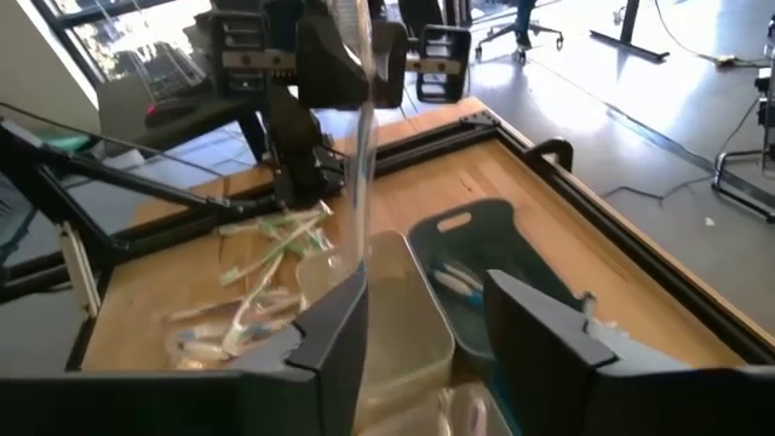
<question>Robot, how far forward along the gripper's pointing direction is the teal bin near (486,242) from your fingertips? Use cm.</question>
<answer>39.0 centimeters</answer>
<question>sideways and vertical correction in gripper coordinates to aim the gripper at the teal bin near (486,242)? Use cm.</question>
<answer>right 11.2 centimeters, down 16.3 centimeters</answer>
